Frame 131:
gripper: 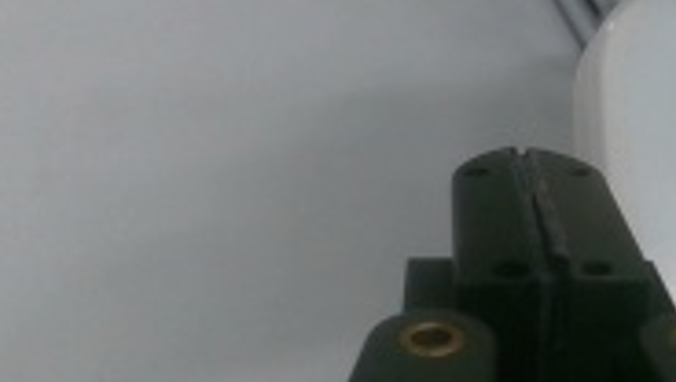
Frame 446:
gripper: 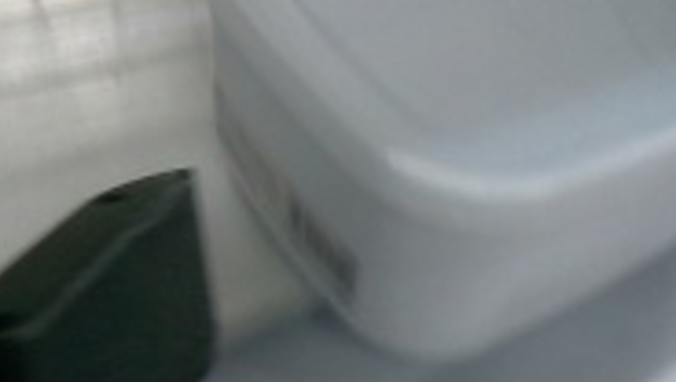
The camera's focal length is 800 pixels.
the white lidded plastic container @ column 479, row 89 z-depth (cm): 16.0
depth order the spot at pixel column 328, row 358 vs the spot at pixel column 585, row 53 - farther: spot at pixel column 328, row 358
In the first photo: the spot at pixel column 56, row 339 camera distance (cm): 15.9
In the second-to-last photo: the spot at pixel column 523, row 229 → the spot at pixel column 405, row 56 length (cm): 11.5
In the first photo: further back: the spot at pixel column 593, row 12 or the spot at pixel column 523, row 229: spot at pixel column 593, row 12
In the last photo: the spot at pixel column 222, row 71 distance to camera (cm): 19.7
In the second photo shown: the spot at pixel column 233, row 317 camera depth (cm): 19.3
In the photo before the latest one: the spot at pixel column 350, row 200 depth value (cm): 17.5
